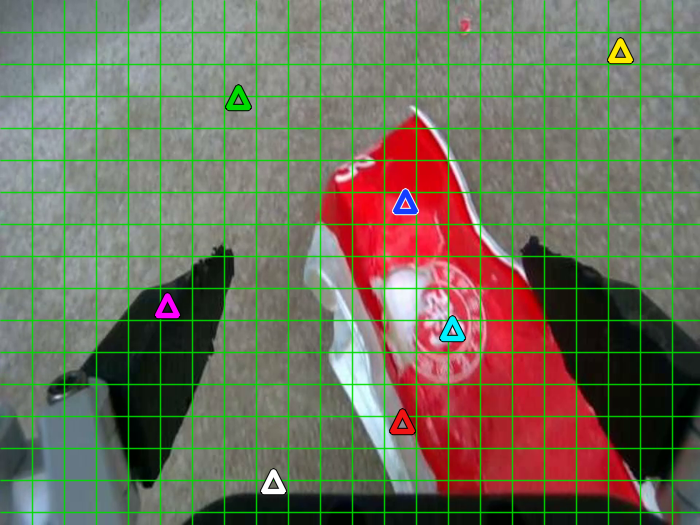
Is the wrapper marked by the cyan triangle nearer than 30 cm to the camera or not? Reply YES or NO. YES.
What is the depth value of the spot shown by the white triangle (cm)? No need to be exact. About 18 cm.
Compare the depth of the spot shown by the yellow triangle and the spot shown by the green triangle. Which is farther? The spot shown by the green triangle.
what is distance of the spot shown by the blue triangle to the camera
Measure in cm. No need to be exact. About 16 cm.
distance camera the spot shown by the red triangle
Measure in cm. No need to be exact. About 14 cm.
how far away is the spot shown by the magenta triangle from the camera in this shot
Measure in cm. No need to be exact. About 9 cm.
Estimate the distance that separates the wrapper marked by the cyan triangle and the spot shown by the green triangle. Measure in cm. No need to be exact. About 18 cm.
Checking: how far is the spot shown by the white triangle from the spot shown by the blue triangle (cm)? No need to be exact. About 12 cm.
